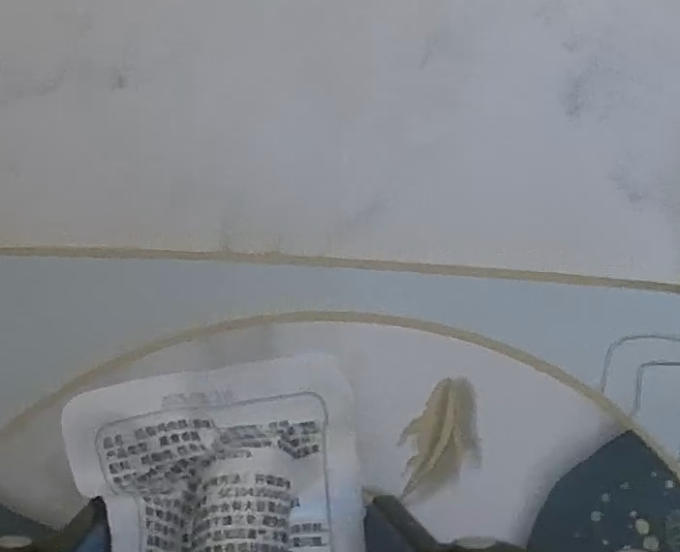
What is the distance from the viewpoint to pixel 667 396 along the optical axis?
201 mm

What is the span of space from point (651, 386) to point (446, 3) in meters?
0.201

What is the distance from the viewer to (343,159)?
250mm

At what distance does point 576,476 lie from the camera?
184 mm

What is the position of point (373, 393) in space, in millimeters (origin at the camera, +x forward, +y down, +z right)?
(195, 32, 9)

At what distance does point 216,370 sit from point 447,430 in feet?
0.214

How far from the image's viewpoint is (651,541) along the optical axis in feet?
0.568

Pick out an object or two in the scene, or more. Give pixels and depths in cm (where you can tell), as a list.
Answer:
- illustrated mat (633, 515): 17.8 cm
- white printed sachet (216, 447)

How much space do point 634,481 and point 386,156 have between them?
0.136 metres

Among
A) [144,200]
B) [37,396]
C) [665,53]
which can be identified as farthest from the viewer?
[665,53]

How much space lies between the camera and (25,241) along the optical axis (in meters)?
0.221

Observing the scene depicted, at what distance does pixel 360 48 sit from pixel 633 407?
17.8 centimetres

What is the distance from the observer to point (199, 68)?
0.916 ft

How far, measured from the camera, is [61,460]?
17.7 centimetres

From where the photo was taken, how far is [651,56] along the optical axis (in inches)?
12.21

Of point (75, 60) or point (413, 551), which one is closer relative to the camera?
point (413, 551)

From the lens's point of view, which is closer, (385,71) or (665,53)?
(385,71)

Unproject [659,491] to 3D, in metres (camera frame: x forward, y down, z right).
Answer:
(0.182, 0.057, 0.091)
